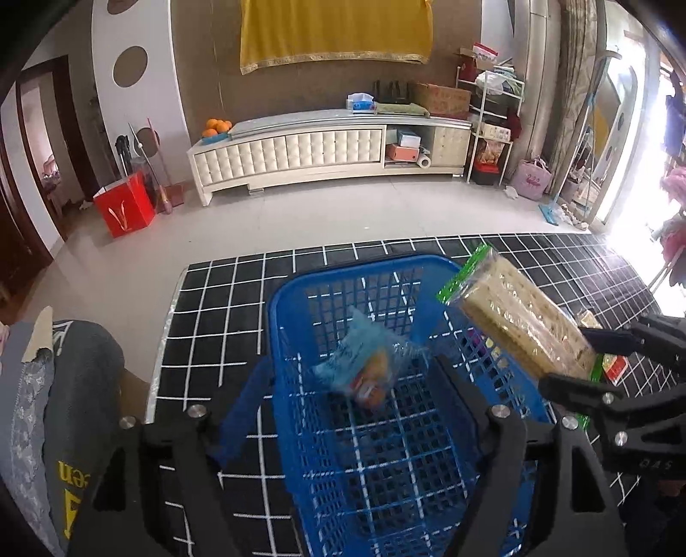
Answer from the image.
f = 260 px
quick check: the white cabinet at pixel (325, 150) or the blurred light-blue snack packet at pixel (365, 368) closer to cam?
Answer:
blurred light-blue snack packet
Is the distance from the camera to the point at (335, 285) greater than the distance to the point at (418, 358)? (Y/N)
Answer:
N
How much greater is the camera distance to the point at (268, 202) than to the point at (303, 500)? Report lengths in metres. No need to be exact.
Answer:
1.3
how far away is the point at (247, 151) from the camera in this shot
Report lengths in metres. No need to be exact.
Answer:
1.2
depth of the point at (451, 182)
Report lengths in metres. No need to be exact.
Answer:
1.5
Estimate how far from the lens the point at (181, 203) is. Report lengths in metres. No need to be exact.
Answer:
1.5
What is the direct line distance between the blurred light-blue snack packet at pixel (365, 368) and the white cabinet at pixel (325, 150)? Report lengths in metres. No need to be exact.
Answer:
1.4
